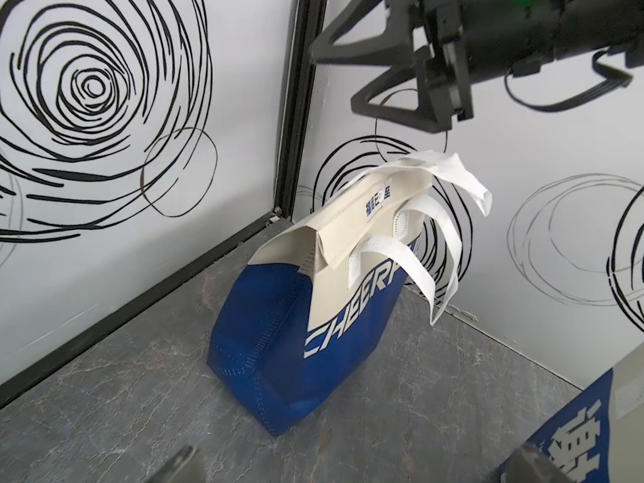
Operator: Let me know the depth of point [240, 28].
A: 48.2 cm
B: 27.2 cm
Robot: A: 48.2 cm
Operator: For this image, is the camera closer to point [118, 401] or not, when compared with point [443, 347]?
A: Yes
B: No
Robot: A: Yes
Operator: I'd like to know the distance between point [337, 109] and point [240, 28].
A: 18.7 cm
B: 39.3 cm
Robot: A: 18.7 cm
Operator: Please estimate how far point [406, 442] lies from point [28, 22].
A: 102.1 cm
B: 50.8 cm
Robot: B: 50.8 cm
